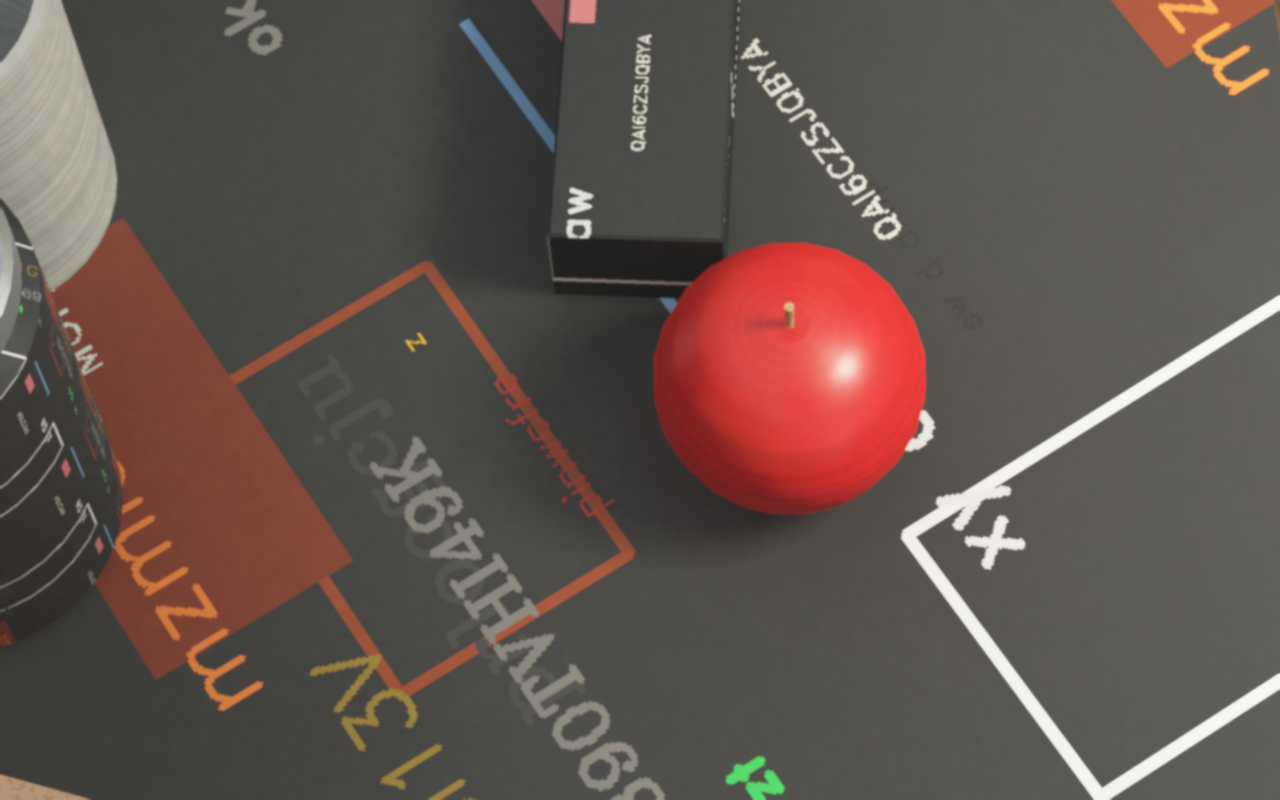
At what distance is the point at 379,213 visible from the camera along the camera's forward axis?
3.521 ft

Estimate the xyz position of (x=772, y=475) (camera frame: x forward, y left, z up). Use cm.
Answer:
(98.7, -3.4, -1.9)

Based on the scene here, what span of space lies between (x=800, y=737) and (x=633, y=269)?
135mm

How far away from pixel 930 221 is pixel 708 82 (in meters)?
0.074

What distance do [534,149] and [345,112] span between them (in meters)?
0.055

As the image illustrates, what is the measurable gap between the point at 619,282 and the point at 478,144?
0.063 metres

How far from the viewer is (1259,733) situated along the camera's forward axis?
100.2 cm

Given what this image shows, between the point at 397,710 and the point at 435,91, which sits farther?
the point at 435,91

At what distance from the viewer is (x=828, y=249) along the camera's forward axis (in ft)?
3.302

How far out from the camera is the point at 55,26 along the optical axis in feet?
3.249

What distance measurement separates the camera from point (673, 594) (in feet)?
3.357

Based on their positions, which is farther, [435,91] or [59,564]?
[435,91]

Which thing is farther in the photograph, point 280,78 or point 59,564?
point 280,78

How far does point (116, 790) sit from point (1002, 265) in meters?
0.277

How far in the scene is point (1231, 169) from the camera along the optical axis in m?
1.069

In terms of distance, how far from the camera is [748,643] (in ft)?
3.336

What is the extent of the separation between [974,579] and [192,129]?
0.254m

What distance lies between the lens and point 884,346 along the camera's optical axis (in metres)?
0.987

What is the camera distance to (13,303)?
0.907m

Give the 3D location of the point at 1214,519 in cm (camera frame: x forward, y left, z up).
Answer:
(102.7, -15.2, -3.2)

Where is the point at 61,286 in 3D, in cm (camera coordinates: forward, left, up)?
(106.7, 15.9, 3.1)
